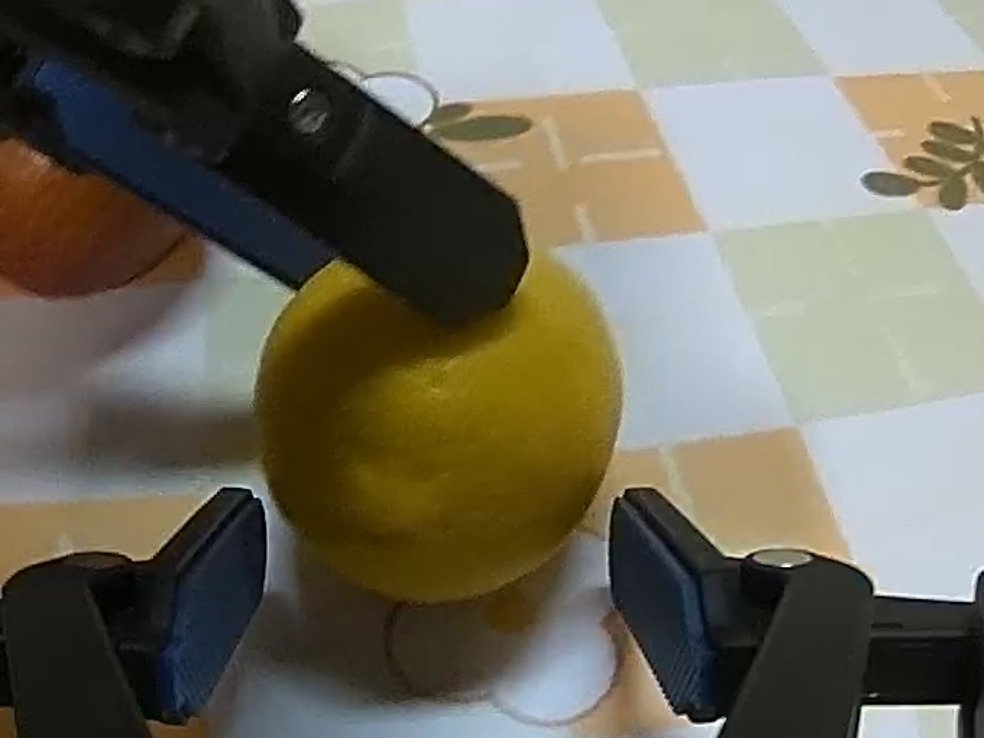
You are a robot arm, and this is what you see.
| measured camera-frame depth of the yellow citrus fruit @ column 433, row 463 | 13 cm |
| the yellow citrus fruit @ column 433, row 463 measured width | 5 cm |
